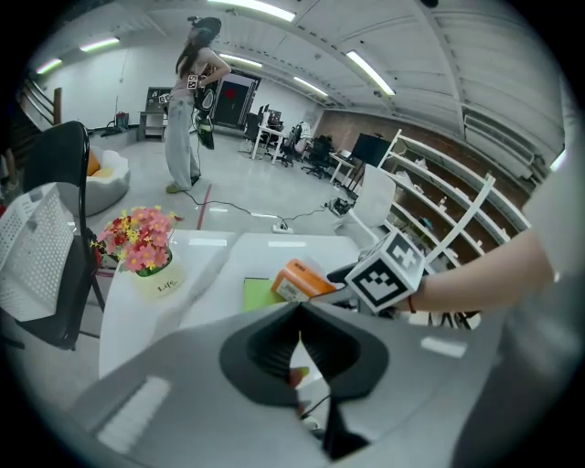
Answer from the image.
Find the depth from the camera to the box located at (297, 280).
0.290 m

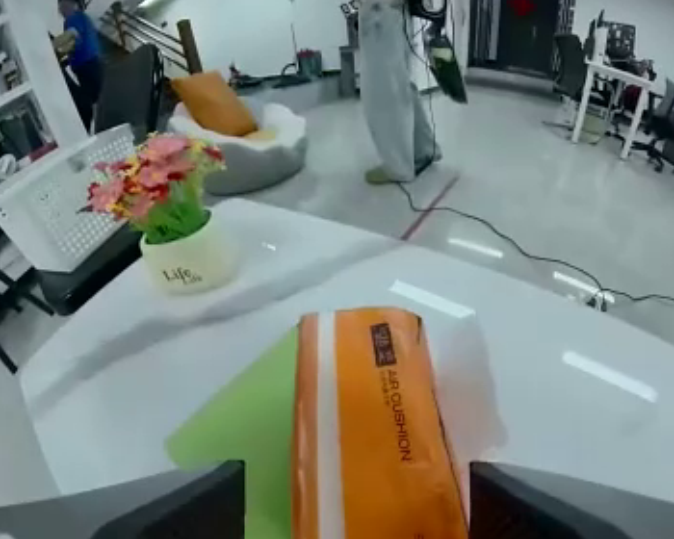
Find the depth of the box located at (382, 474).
0.090 m

